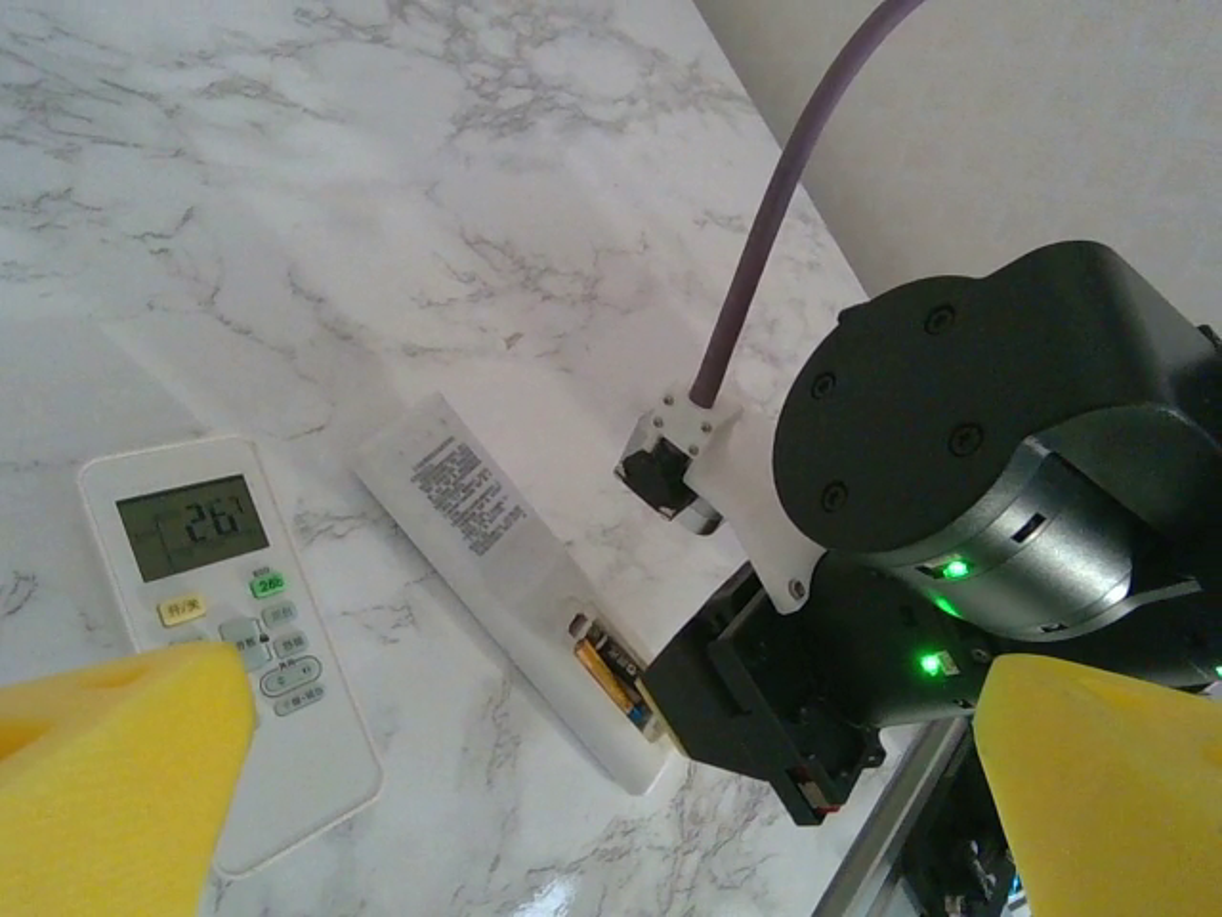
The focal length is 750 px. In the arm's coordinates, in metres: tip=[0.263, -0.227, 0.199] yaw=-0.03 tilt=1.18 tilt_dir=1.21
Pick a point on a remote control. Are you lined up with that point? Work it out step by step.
Remote control: pixel (478, 553)
Going straight down, the gripper lands at: (243, 806)
Error right in the image ≈ 0.063 m
Error up in the image ≈ 0.097 m
Image right, in the arm's axes = (cos(yaw), sin(yaw)) = (cos(-0.03), sin(-0.03)) = (1.000, -0.030)
Image up, in the arm's axes = (-sin(yaw), cos(yaw)) = (0.030, 1.000)
Move = error right × image right + error up × image up = 0.063 × (1.000, -0.030) + 0.097 × (0.030, 1.000) = (0.066, 0.095) m
Goal = tip + move = (0.263, -0.227) + (0.066, 0.095) = (0.329, -0.132) m
Length of the move = √(0.066² + 0.095²) = 0.116 m
Lined up (within 0.02 m)? 0.116 ≥ 0.02, so no
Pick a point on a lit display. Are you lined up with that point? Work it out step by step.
Lit display: pixel (193, 528)
Going straight down, the gripper lands at: (243, 806)
Error right in the image ≈ -0.035 m
Error up in the image ≈ 0.077 m
Image right, in the arm's axes = (cos(yaw), sin(yaw)) = (cos(-0.03), sin(-0.03)) = (1.000, -0.030)
Image up, in the arm's axes = (-sin(yaw), cos(yaw)) = (0.030, 1.000)
Move = error right × image right + error up × image up = -0.035 × (1.000, -0.030) + 0.077 × (0.030, 1.000) = (-0.033, 0.078) m
Goal = tip + move = (0.263, -0.227) + (-0.033, 0.078) = (0.230, -0.149) m
Length of the move = √((-0.033)² + 0.078²) = 0.085 m
Lined up (within 0.02 m)? 0.085 ≥ 0.02, so no
